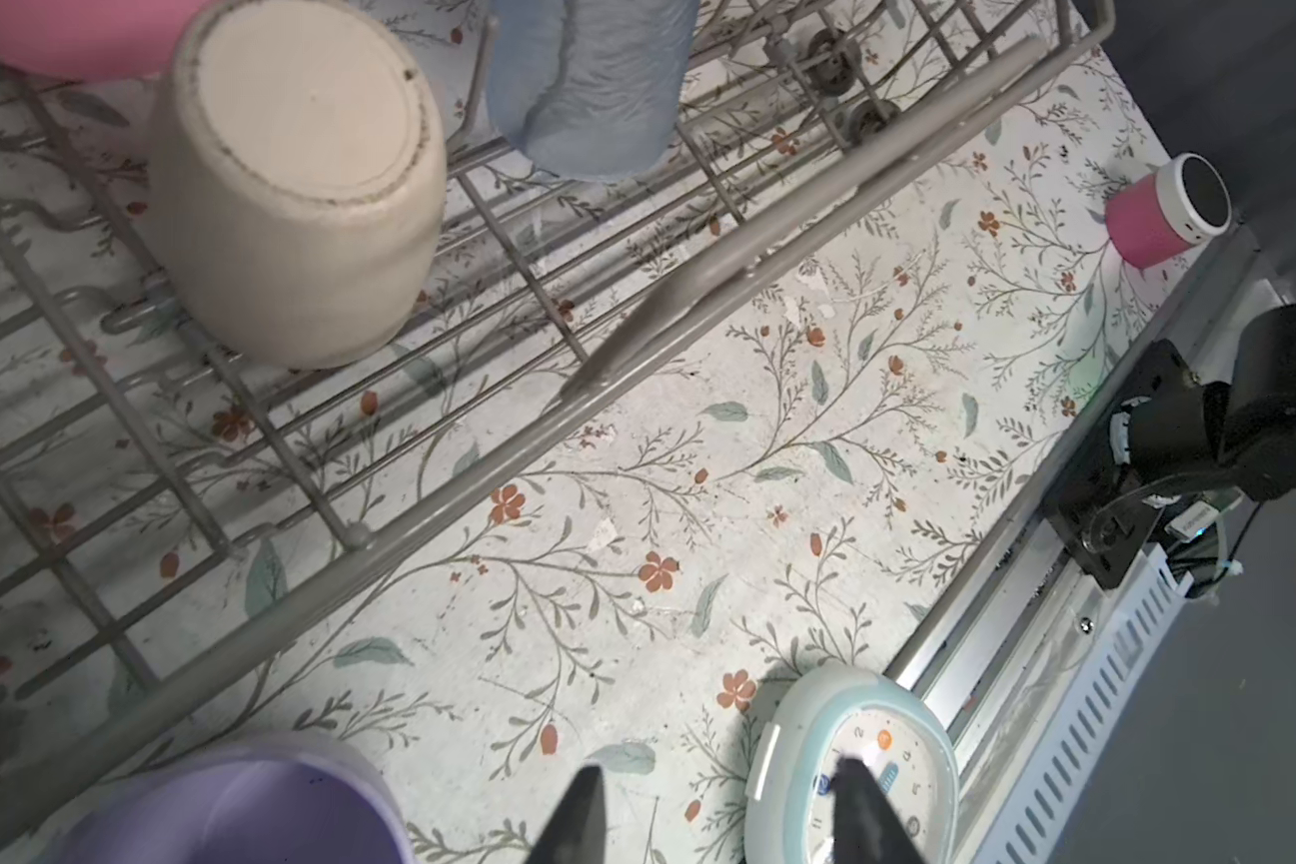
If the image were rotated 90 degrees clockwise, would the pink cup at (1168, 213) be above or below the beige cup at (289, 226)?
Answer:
Below
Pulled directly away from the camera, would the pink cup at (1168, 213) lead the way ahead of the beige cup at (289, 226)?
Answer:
Yes
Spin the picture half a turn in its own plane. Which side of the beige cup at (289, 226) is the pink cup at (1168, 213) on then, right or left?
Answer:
Left
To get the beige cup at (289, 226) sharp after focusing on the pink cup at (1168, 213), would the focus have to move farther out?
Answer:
No
